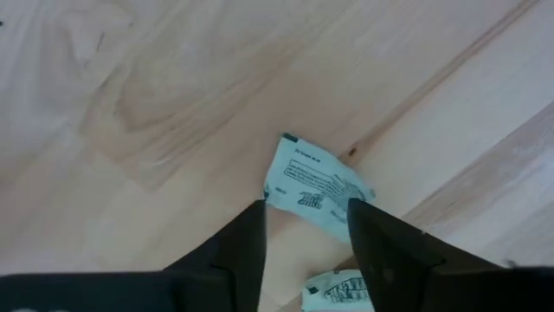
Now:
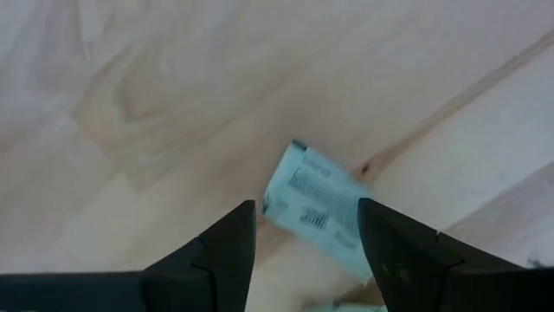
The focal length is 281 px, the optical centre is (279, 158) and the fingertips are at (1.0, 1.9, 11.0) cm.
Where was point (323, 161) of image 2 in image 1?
[313, 149]
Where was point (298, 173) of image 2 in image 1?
[292, 163]
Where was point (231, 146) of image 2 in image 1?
[228, 144]
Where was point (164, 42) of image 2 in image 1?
[155, 54]
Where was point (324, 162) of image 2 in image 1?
[314, 150]
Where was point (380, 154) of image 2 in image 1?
[364, 137]
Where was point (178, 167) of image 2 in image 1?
[183, 167]
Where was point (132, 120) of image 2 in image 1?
[134, 129]
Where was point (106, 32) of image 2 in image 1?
[99, 50]
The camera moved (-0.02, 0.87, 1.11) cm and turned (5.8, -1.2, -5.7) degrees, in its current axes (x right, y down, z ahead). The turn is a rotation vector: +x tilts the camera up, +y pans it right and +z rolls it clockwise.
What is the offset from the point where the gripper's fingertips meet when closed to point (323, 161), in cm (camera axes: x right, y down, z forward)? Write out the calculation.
In image 1: (313, 149)
Lens distortion: small
Without the rotation = (313, 149) rotated by (-5.8, 1.2, 5.7) degrees = (318, 181)
Disparity in y = 181 - 161 = 20 px
Pixels from centre = 181 - 158 = 23 px
Depth = (focal length * move down - pixels from centre * move ahead) / disparity = (281 * 0.87 - 23 * 1.11) / 20 = (244.47 - 25.53) / 20 = 218.94 / 20 = 10.9 cm
Right of the camera = (x - centre x) * depth / focal length = (323 - 279) * 10.9 / 281 = 1.7 cm
Down from the camera = (y - centre y) * depth / focal length = (161 - 158) * 10.9 / 281 = 0.1 cm
From the fingertips = (right, down, depth) - fingertips = (1.7, 0.1, 10.9) - (1.0, 1.9, 11.0) = (0.7, -1.8, -0.1) cm
Between the fingers? maybe
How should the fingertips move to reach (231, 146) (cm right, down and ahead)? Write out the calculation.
In image 1: (228, 144)
Lens distortion: small
Without the rotation = (228, 144) rotated by (-5.8, 1.2, 5.7) degrees = (234, 168)
Disparity in y = 168 - 146 = 22 px
Pixels from centre = 168 - 158 = 10 px
Depth = (focal length * move down - pixels from centre * move ahead) / disparity = (281 * 0.87 - 10 * 1.11) / 22 = (244.47 - 11.1) / 22 = 233.37 / 22 = 10.6 cm
Right of the camera = (x - centre x) * depth / focal length = (231 - 279) * 10.6 / 281 = -1.8 cm
Down from the camera = (y - centre y) * depth / focal length = (146 - 158) * 10.6 / 281 = -0.5 cm
From the fingertips = (right, down, depth) - fingertips = (-1.8, -0.5, 10.6) - (1.0, 1.9, 11.0) = (-2.8, -2.4, -0.4) cm
Between the fingers? no
